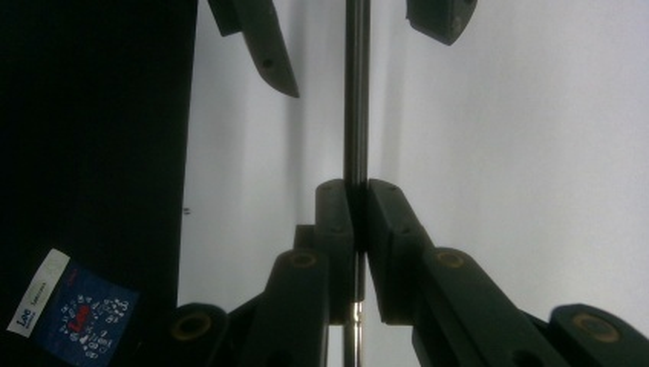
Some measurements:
In this image, which is closer: pixel (221, 286) or the thin black rod seen at (355, 92)?
[A] pixel (221, 286)
[B] the thin black rod seen at (355, 92)
Answer: B
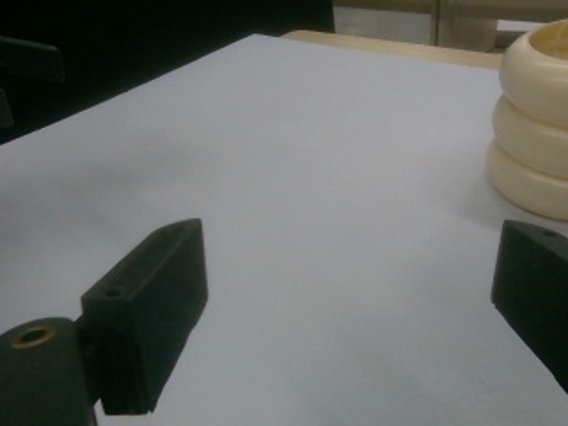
In this image, which is closer: pixel (428, 238) or pixel (283, 394)?
[A] pixel (428, 238)
[B] pixel (283, 394)
Answer: B
